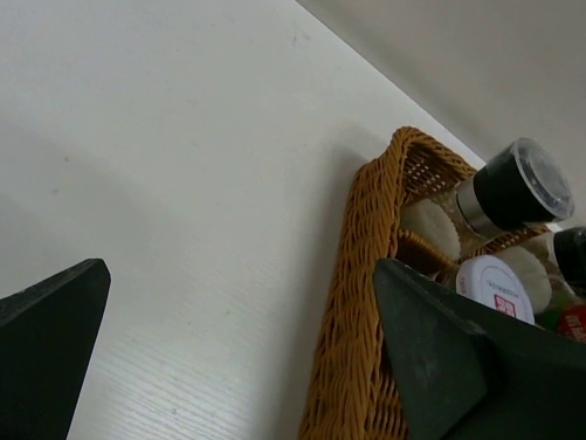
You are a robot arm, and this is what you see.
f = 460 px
Point (432, 231) vs point (139, 143): how much deeper into the scene is the first?
0.057 m
What's the distance from my viewpoint to point (574, 20)?
0.497 m
What distance is there between point (529, 355) and point (129, 344)?
0.223 m
what is distance of point (529, 355) to the camera
0.072 m
